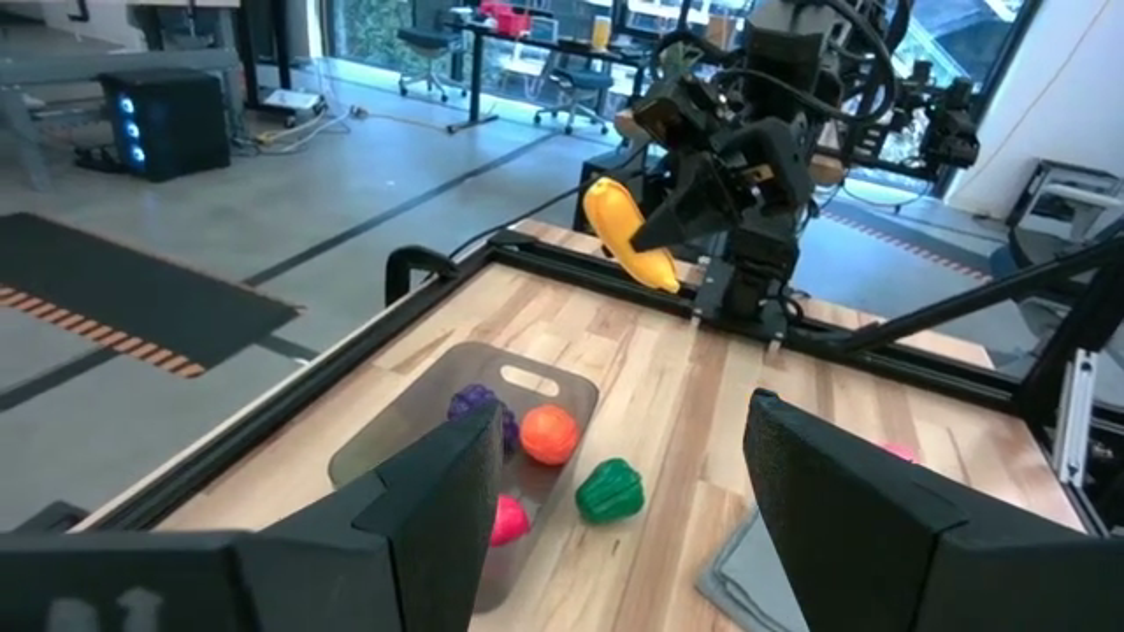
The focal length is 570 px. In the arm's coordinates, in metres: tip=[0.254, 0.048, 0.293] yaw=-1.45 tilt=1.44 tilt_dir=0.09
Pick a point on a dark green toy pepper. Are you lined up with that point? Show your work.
Dark green toy pepper: at (610, 492)
Going straight down, the gripper lands: below the image
Gap right in the image ≈ 0.068 m
Gap up in the image ≈ 0.247 m
Image right, in the arm's axes = (cos(yaw), sin(yaw)) = (cos(-1.45), sin(-1.45)) = (0.121, -0.993)
Image up, in the arm's axes = (-sin(yaw), cos(yaw)) = (0.993, 0.121)
Move = gap right * image right + gap up * image up = 0.068 * (0.121, -0.993) + 0.247 * (0.993, 0.121) = (0.253, -0.038) m
Goal = tip + move = (0.254, 0.048) + (0.253, -0.038) = (0.507, 0.010) m
Length of the move = sqrt(0.253^2 + (-0.038)^2) = 0.256 m
Lined up (within 0.02 m)? 0.256 >= 0.02, so no
